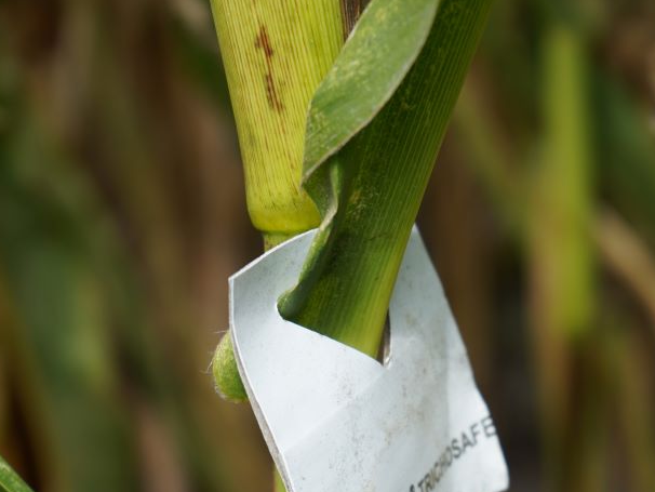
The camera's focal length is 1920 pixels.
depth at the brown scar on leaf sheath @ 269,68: 35cm.
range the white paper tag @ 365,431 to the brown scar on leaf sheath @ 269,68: 7cm.
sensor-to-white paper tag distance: 36cm.
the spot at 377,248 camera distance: 35cm.
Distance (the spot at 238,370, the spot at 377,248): 4cm.
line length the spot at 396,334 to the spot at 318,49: 6cm.
